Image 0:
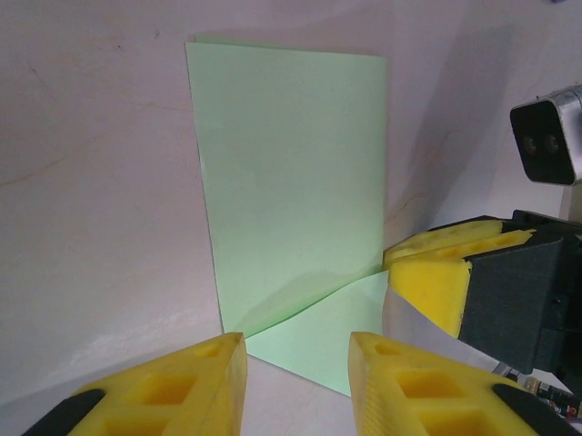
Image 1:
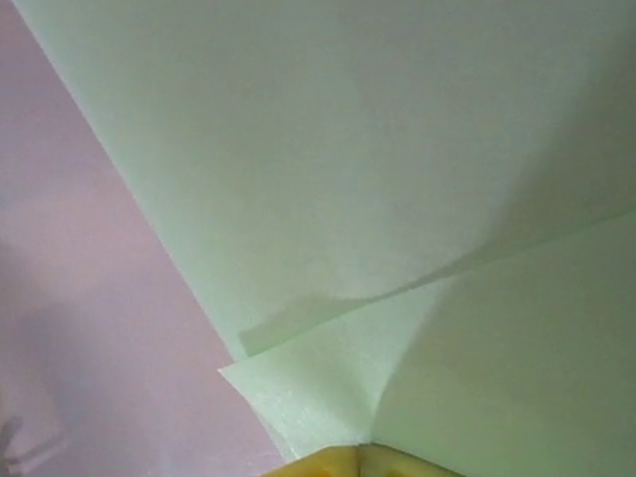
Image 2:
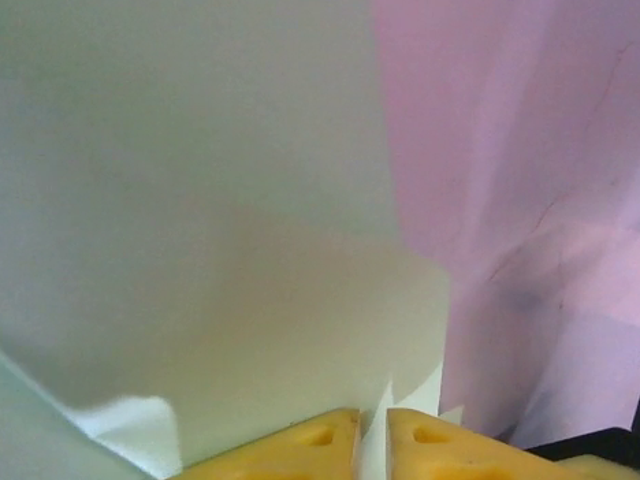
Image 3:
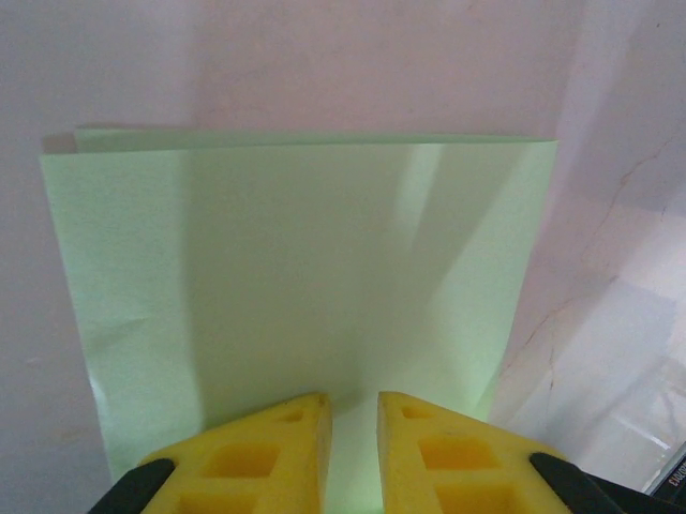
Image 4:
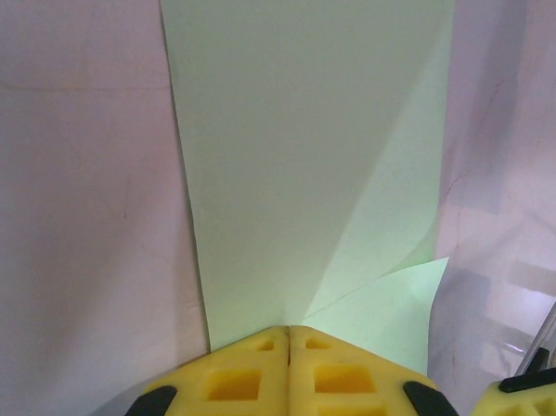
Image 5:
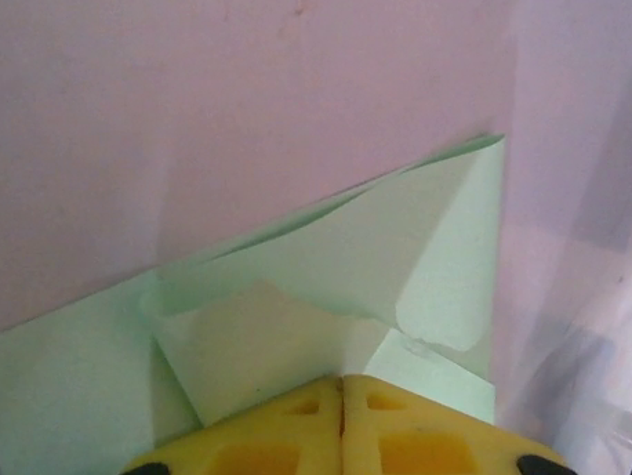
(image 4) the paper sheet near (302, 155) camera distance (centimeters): 8.7
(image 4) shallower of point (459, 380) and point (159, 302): point (159, 302)
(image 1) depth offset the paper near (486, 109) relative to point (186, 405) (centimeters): -7.7
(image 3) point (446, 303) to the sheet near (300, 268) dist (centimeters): 4.4
